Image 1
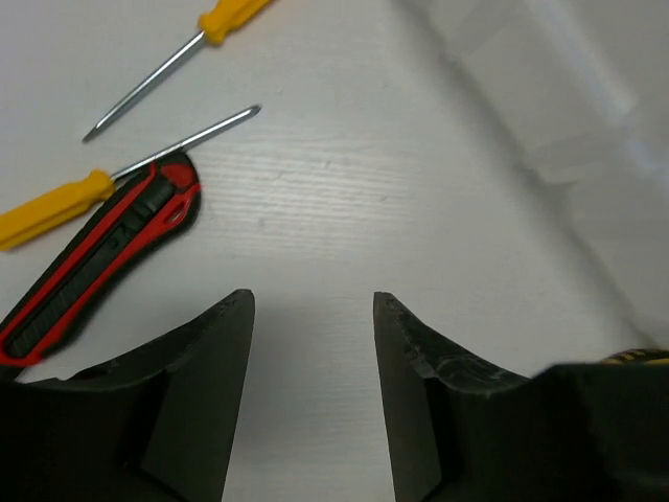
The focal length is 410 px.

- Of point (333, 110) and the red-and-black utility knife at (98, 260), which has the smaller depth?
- the red-and-black utility knife at (98, 260)
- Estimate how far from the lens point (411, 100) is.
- 26.8 cm
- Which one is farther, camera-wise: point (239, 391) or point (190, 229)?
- point (190, 229)
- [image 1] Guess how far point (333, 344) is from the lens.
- 26.0 cm
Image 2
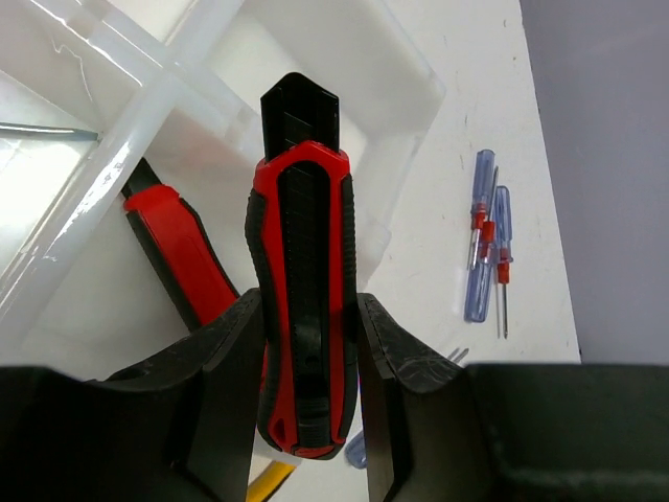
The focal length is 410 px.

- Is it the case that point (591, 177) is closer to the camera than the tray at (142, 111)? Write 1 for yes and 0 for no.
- 0
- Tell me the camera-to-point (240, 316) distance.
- 11.6 cm
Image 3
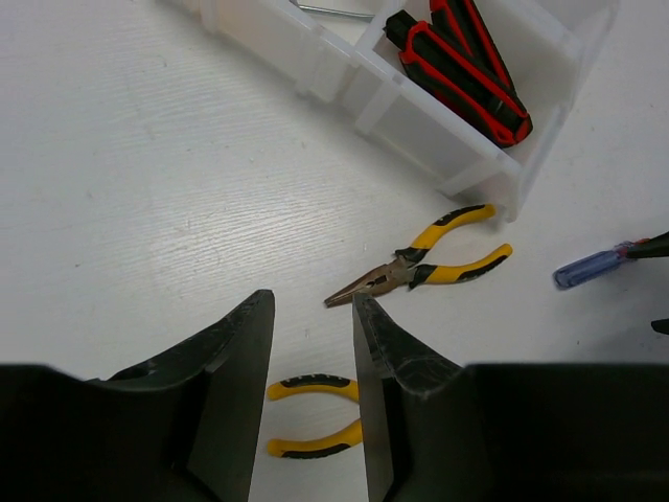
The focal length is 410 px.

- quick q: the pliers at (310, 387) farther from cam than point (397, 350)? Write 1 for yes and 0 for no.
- 1
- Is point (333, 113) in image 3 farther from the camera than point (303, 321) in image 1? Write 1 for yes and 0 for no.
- 1
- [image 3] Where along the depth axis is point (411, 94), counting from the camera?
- 27.1 cm
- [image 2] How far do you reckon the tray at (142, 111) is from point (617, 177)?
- 59.4 cm
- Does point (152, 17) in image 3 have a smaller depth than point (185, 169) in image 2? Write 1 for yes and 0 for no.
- 0
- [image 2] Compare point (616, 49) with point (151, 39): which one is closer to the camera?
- point (151, 39)
